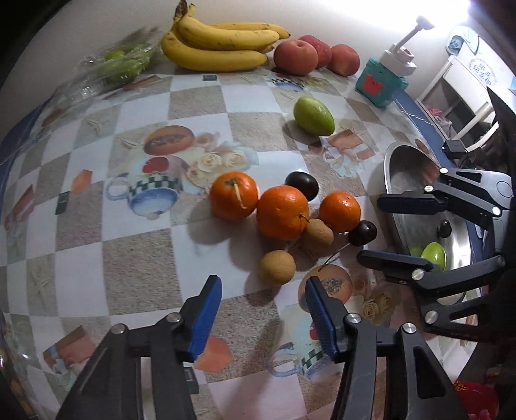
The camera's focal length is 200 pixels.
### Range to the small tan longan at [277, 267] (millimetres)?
131

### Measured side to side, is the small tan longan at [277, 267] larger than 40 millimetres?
Nope

